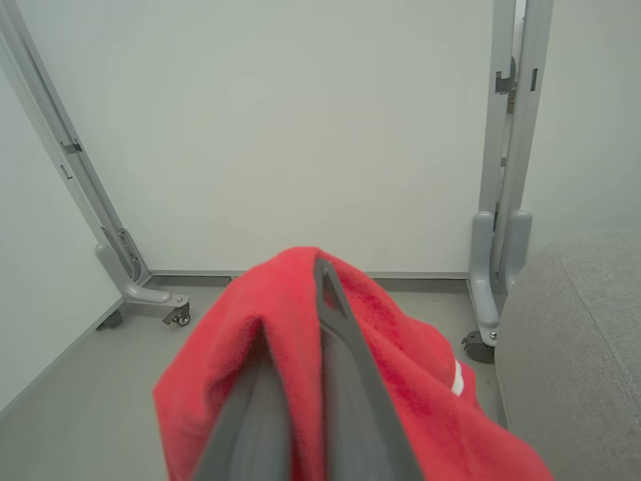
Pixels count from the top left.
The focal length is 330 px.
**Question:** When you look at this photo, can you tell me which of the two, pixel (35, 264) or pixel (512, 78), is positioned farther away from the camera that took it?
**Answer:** pixel (35, 264)

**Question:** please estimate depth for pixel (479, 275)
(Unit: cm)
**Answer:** 75.6 cm

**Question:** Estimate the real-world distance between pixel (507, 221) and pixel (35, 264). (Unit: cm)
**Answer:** 103.3 cm

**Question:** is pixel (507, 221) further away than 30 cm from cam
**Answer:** yes

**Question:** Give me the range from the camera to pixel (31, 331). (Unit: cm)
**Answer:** 67.3 cm

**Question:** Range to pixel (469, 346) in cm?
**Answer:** 66.9 cm

